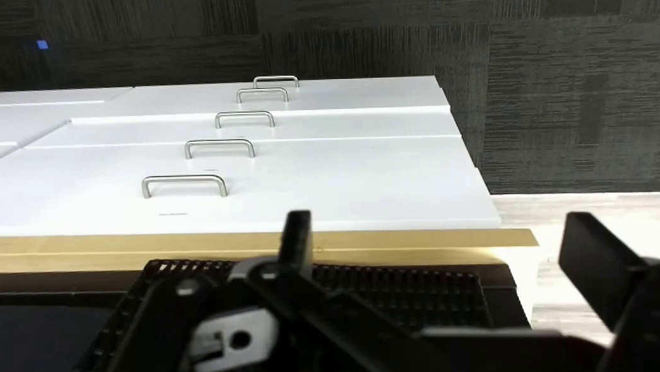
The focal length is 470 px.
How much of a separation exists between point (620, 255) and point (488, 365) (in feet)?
0.21

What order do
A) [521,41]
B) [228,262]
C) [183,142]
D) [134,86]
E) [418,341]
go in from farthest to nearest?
[134,86] > [521,41] > [183,142] > [228,262] > [418,341]

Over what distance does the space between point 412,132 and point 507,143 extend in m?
0.64

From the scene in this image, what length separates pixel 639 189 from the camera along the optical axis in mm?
1332

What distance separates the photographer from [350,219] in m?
0.53

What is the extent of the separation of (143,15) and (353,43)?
55.9cm

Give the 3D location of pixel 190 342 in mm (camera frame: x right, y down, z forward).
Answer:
(-27, 31, 93)

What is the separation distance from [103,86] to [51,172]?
0.71 m

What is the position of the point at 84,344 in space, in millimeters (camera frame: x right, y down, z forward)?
(-227, 148, 446)

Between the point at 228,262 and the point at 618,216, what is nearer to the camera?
the point at 228,262

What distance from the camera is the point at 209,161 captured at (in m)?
0.73

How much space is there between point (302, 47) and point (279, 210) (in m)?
0.79

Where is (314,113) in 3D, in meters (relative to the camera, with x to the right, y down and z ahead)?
(-0.030, -0.142, 0.912)

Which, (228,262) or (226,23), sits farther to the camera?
(226,23)

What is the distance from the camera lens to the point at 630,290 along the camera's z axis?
0.12 meters

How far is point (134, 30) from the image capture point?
4.175 ft

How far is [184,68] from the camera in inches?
51.40

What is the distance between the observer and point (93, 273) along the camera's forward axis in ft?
1.74

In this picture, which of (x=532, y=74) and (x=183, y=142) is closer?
(x=183, y=142)

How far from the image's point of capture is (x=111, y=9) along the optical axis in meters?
1.25

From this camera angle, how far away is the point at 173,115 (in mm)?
962

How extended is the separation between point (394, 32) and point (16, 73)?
1.07 metres

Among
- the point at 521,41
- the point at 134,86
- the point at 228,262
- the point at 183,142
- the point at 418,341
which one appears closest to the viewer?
the point at 418,341
